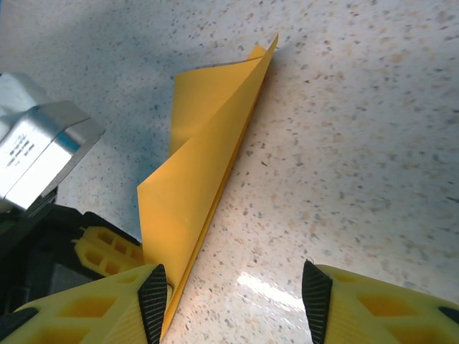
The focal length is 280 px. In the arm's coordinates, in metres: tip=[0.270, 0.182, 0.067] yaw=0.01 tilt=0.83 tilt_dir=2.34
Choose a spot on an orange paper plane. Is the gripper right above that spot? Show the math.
Orange paper plane: pixel (193, 186)
Going straight down, the gripper lands at: (305, 253)
Error right in the image ~ -0.044 m
Error up in the image ~ 0.034 m
Image right, in the arm's axes = (cos(yaw), sin(yaw)) = (cos(0.01), sin(0.01)) = (1.000, 0.010)
Image up, in the arm's axes = (-sin(yaw), cos(yaw)) = (-0.010, 1.000)
Move = error right * image right + error up * image up = -0.044 * (1.000, 0.010) + 0.034 * (-0.010, 1.000) = (-0.044, 0.034) m
New position = tip + move = (0.270, 0.182) + (-0.044, 0.034) = (0.226, 0.216) m
Length of the move = sqrt((-0.044)**2 + 0.034**2) = 0.056 m
Lined up (within 0.02 m)? 0.056 >= 0.02, so no
